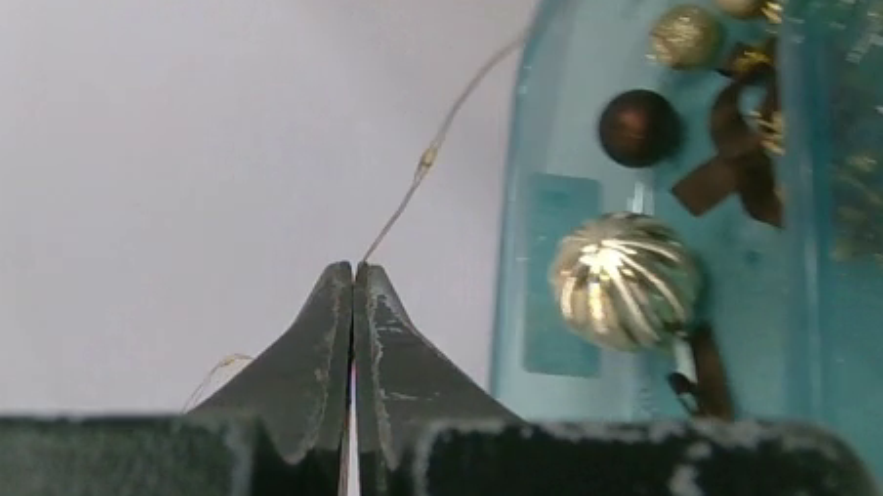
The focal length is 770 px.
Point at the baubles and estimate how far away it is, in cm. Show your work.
Pixel: (624, 280)
Opposite edges: (549, 282), (700, 282)
Span in pixels = 700 - 549 = 151 px
Real span ≈ 7.6 cm
Depth = focal length * real span / span in pixels = 770 * 7.6 / 151 = 38.8 cm
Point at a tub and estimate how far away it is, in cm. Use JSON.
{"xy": [839, 239], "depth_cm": 24.7}
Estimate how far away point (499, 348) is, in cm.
46.1
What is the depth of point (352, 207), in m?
0.639
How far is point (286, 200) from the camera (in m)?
0.628
